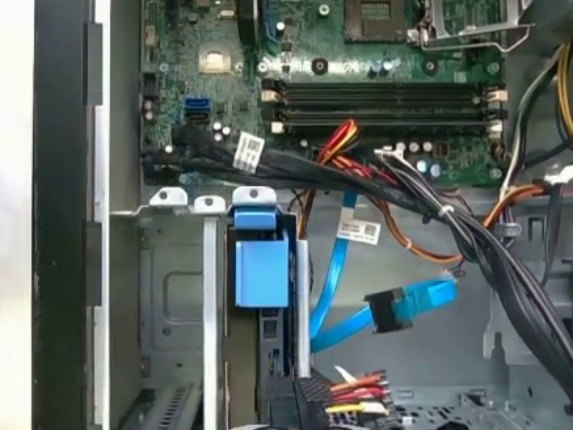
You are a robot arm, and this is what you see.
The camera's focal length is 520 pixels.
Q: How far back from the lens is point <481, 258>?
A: 283 mm
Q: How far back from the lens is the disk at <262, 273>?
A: 208 mm
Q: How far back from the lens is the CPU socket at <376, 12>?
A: 354 mm
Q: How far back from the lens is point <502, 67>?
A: 367 mm
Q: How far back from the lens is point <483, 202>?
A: 364 mm
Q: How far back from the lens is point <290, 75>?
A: 350 mm
